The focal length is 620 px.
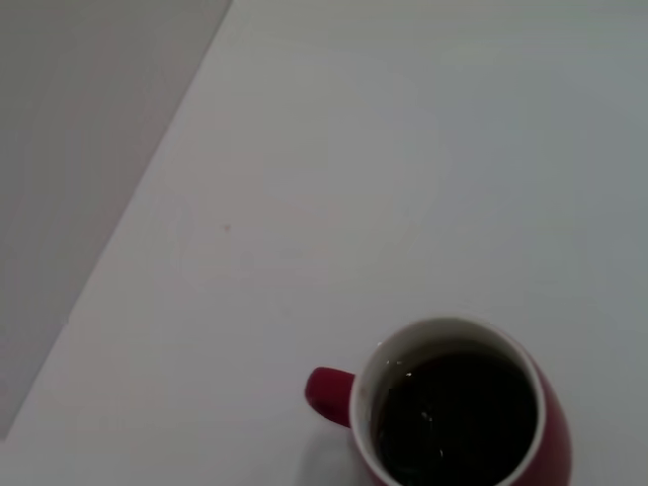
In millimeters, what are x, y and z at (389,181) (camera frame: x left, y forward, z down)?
(-51, 435, -45)

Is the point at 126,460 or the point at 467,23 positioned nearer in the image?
the point at 126,460

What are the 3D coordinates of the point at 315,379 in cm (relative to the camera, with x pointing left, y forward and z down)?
(0.1, 31.4, 6.8)

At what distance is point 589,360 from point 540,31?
0.255 m

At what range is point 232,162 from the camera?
1.659 feet

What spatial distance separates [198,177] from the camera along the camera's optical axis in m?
0.512

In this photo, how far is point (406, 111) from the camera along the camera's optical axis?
46.4 cm

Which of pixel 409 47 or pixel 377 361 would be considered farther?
pixel 409 47

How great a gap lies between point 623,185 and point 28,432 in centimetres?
42.1

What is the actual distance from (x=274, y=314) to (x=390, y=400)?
0.414ft

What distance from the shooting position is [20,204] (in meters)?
0.427

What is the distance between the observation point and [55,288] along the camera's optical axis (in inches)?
18.23

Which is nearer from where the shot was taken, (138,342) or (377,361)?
(377,361)

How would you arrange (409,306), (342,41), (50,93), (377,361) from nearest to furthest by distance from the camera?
(377,361)
(409,306)
(50,93)
(342,41)

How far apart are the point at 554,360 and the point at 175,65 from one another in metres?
0.409

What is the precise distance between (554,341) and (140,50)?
39.3 centimetres

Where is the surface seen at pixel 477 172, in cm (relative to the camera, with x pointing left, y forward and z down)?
(-10.6, 41.1, -4.9)

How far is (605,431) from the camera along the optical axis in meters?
0.303

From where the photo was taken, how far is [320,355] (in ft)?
1.255

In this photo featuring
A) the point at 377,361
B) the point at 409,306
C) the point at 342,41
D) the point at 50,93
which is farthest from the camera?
the point at 342,41

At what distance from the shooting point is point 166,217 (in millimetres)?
500

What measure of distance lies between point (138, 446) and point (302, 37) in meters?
0.368

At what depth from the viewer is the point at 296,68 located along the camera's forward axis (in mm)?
539
